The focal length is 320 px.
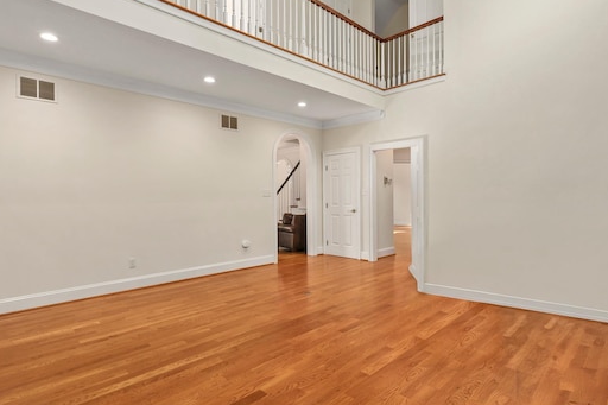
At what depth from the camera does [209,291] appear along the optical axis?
183 inches

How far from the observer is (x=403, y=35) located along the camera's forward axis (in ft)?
17.4

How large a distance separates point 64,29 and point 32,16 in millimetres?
249

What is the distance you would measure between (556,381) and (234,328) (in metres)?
2.72

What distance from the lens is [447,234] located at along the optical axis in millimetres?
4391

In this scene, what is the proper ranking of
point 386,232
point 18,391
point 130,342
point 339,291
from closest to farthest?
point 18,391, point 130,342, point 339,291, point 386,232

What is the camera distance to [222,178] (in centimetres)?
570

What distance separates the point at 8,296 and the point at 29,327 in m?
0.72

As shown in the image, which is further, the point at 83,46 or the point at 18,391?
the point at 83,46

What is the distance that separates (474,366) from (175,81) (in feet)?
16.0

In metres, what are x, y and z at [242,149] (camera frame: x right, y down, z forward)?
(-1.09, -0.99, 5.92)

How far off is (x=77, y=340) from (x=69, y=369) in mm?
600

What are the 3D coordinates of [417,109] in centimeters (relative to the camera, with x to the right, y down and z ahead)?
(178, -145, 485)

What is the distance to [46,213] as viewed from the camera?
162 inches

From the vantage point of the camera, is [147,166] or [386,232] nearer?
[147,166]

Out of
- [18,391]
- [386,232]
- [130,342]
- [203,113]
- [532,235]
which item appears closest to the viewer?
[18,391]

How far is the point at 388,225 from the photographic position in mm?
7026

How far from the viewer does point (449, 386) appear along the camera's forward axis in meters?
2.27

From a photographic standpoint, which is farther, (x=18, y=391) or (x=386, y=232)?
(x=386, y=232)

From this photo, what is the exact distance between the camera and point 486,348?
9.23 feet

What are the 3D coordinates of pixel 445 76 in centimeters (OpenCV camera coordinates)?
(203, -179, 438)

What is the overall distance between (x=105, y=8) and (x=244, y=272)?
4145 mm

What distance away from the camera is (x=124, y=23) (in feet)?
9.85
